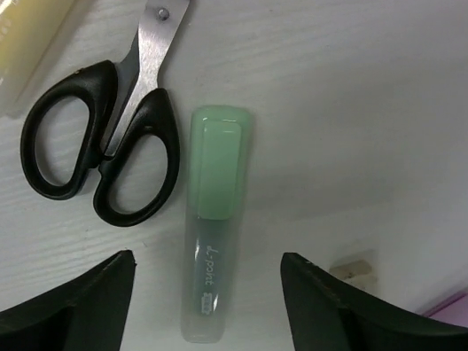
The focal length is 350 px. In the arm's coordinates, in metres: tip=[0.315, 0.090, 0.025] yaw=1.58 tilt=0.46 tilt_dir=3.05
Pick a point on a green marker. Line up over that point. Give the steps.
Green marker: at (222, 129)
Where the gripper would land: (205, 248)
Offset right in the image ≈ 0.006 m
Offset up in the image ≈ 0.053 m
Image right, in the arm's axes = (cos(yaw), sin(yaw)) = (cos(1.58), sin(1.58)) = (-0.009, 1.000)
Image up, in the arm's axes = (-sin(yaw), cos(yaw)) = (-1.000, -0.009)
Move = offset right × image right + offset up × image up = 0.006 × (-0.009, 1.000) + 0.053 × (-1.000, -0.009) = (-0.053, 0.006) m
Target = tip + move = (0.315, 0.090) + (-0.053, 0.006) = (0.262, 0.096) m
Distance to move = √((-0.053)² + 0.006²) = 0.053 m
Lined up before moving (within 0.02 m)? 0.053 ≥ 0.02, so no
